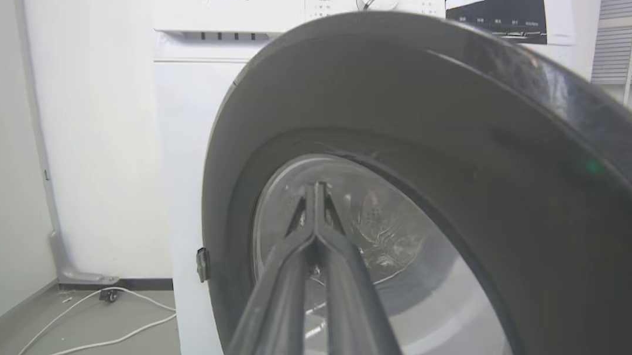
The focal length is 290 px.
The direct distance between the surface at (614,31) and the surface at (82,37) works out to 216.7 centimetres.
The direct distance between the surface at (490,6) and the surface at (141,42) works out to 95.7 centimetres.
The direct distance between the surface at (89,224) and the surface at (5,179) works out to 28.2 centimetres.
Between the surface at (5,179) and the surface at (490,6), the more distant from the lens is the surface at (5,179).
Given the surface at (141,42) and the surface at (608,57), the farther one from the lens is the surface at (608,57).
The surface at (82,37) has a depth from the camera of 88.1 centimetres.
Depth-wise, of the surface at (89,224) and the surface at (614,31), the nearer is the surface at (89,224).
